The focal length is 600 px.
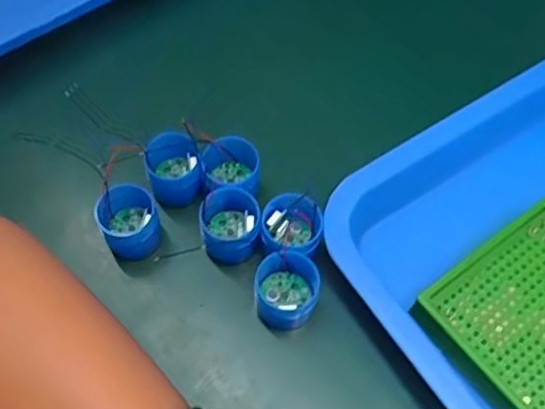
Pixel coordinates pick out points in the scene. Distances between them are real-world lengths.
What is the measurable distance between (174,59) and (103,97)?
0.058m

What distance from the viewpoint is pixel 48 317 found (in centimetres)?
22.0

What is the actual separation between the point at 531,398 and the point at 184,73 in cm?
30.2

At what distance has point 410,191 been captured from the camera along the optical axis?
32.1 centimetres

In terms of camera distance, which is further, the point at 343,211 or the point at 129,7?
the point at 129,7

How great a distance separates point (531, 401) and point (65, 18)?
0.329 metres

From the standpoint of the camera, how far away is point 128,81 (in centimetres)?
41.2

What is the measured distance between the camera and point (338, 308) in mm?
294

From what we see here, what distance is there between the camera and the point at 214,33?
0.439 m

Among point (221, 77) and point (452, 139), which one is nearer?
point (452, 139)

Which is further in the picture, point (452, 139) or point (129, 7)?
point (129, 7)

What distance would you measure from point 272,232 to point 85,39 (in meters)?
0.194

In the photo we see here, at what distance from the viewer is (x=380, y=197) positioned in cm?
30.9

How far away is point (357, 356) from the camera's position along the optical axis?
11.07 inches

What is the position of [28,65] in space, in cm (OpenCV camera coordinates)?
(-15.8, -9.0, 37.6)

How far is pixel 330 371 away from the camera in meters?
0.279

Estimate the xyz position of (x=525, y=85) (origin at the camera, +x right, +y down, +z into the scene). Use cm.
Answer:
(13.3, -6.3, 33.0)

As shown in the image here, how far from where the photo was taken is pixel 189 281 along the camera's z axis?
0.989ft

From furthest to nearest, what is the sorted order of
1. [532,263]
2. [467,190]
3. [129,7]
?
[129,7], [467,190], [532,263]

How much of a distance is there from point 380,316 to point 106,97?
247 mm

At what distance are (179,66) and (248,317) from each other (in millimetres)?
216

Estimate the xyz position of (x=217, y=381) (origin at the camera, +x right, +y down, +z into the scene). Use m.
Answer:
(-0.026, 0.082, 0.278)

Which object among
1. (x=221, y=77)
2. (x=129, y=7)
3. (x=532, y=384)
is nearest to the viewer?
(x=532, y=384)
